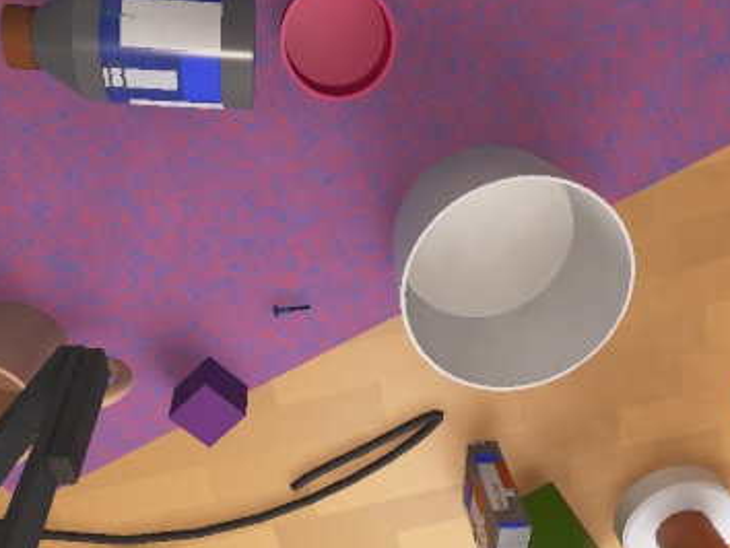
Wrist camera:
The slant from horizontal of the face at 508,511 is 90°.
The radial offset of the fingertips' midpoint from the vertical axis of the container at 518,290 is 163 millimetres.
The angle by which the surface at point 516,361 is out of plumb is 4°.
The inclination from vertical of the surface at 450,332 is 5°.
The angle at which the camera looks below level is 65°.
